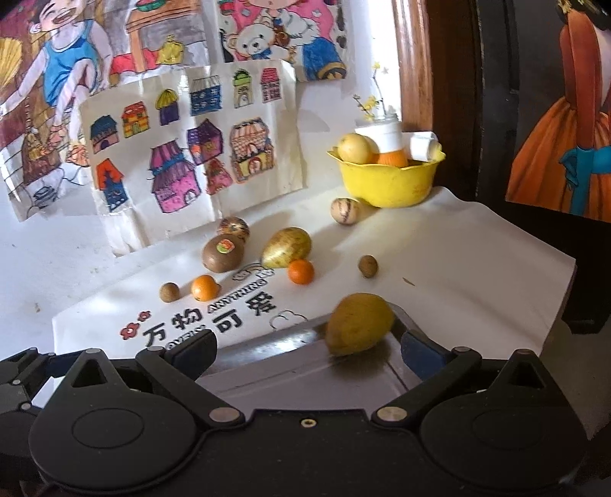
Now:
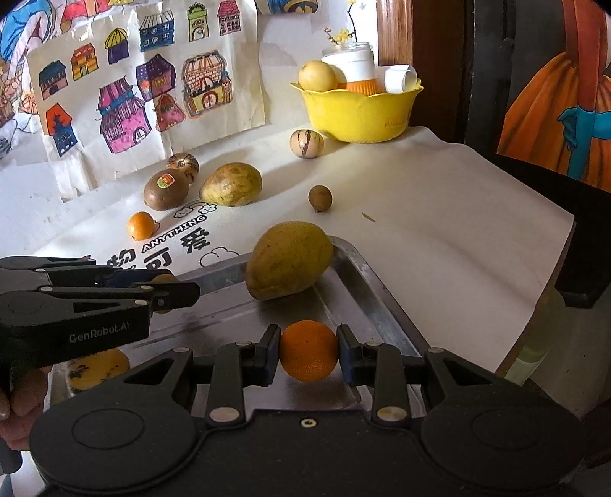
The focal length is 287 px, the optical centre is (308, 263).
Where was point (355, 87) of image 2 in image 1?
[387, 158]
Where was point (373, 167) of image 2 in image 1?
[405, 232]
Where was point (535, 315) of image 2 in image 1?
[543, 352]
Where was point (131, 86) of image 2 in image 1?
[182, 149]
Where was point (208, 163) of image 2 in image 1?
[255, 226]
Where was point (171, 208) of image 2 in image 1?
[228, 271]
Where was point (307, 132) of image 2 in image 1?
[347, 201]
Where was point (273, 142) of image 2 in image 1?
[311, 205]
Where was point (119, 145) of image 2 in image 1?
[170, 205]
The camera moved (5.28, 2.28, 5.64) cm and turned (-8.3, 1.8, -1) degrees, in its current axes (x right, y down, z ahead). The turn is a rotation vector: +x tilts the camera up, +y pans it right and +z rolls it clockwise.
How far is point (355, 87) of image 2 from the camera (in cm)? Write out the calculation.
Match in image 1: (387, 158)
Lens distortion: too large to triangulate
Depth by eye ~ 36.4 cm
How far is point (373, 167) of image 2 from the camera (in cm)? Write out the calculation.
Match in image 1: (405, 232)
Lens distortion: too large to triangulate
Depth by eye ~ 37.2 cm
